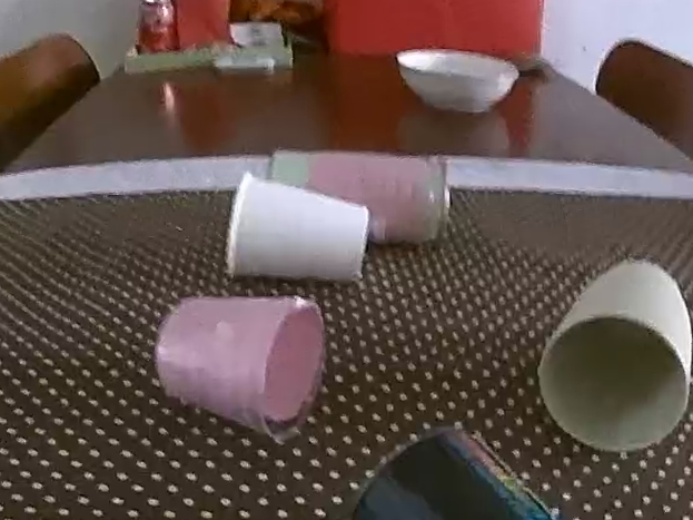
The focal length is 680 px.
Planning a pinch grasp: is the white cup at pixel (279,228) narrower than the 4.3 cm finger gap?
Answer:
No
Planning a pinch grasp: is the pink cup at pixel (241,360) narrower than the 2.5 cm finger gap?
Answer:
No
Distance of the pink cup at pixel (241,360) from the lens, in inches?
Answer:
About 12.6 in
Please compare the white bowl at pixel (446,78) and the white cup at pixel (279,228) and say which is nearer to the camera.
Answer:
The white cup
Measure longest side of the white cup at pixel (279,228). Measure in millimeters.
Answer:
About 91 mm
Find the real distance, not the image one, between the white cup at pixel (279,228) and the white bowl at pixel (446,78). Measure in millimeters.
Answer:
About 523 mm
